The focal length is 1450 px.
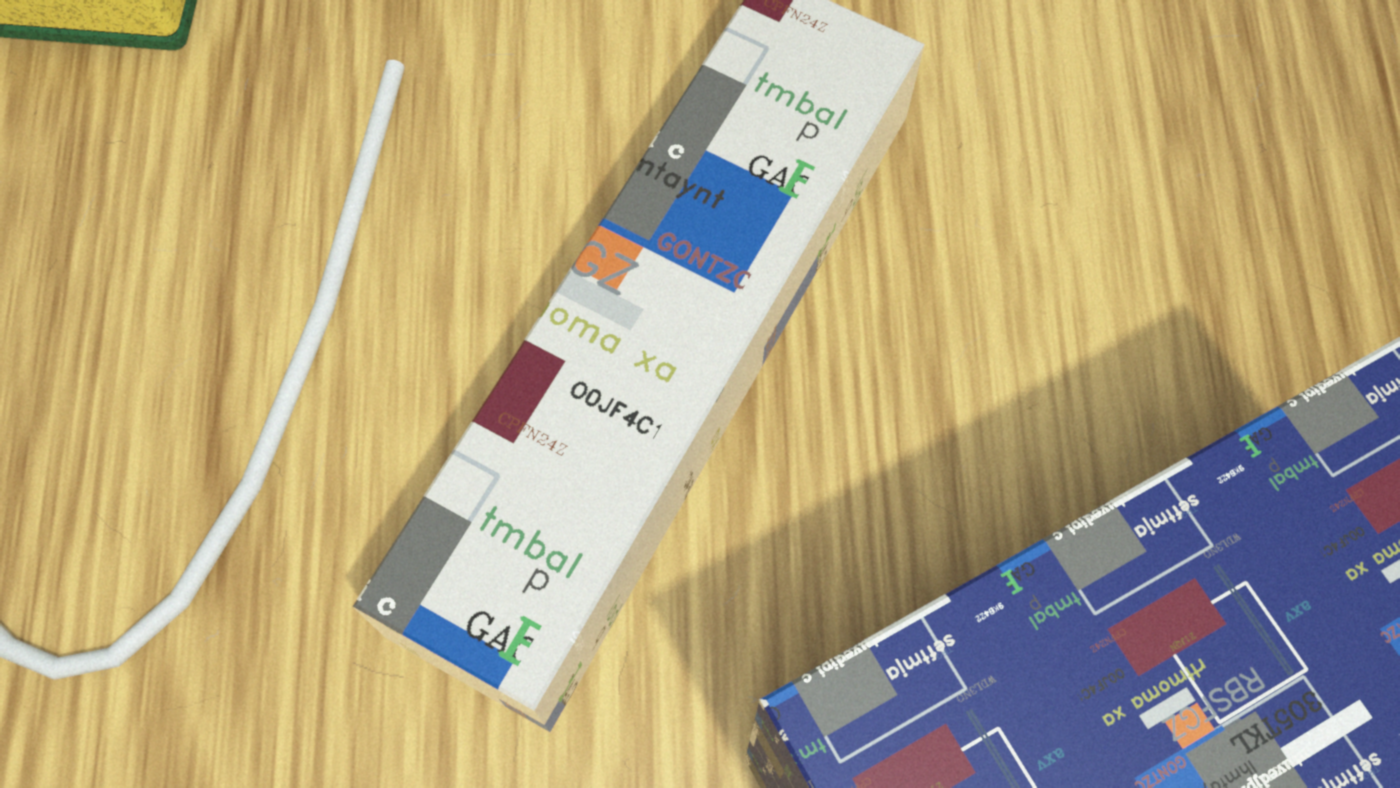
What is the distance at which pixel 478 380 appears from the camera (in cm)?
36.3

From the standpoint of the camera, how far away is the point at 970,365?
1.195 feet

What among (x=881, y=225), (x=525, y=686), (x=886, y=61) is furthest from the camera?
(x=881, y=225)

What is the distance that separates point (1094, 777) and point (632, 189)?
0.561 ft

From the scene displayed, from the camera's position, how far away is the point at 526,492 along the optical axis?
315mm

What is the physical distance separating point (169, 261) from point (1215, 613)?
0.268m

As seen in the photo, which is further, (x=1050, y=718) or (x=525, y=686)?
(x=525, y=686)

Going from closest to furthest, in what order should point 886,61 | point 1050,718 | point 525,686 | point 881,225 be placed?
1. point 1050,718
2. point 525,686
3. point 886,61
4. point 881,225

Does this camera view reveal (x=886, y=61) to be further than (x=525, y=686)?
Yes

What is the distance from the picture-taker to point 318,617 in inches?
13.47

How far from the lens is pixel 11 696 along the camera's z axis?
1.101 ft

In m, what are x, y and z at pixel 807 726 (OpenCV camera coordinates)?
(0.018, 0.056, 0.244)

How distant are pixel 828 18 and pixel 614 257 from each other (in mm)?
83

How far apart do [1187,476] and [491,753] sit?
6.57 inches

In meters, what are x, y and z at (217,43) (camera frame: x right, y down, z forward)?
(-0.132, -0.096, 0.398)

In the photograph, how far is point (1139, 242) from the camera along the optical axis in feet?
1.235

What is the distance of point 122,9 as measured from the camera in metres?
0.379

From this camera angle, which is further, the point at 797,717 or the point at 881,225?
the point at 881,225

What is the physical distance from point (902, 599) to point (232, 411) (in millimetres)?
171

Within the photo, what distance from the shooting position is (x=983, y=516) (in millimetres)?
351

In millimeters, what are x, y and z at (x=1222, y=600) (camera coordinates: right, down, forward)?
(90, 36, 251)

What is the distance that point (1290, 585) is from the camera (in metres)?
0.252

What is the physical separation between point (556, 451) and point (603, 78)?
0.406 ft
